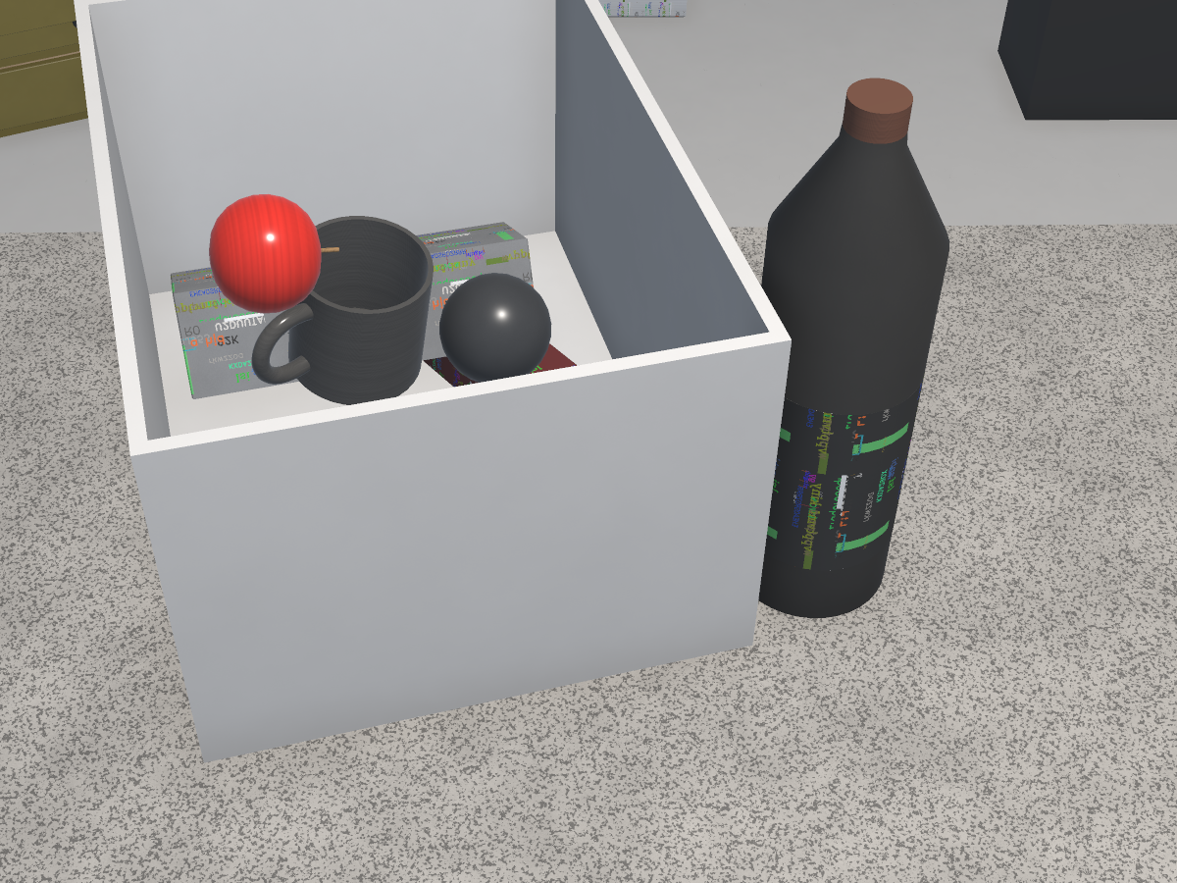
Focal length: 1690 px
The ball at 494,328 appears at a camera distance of 972 mm.
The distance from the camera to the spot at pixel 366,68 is 1069 mm.
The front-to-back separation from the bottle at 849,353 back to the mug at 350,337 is 124 mm.
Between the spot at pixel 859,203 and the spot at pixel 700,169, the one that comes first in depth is the spot at pixel 859,203.
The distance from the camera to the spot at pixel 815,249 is 787 mm.
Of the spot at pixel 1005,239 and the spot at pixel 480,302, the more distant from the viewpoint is the spot at pixel 1005,239.
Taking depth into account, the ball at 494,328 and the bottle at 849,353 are 243 mm apart.
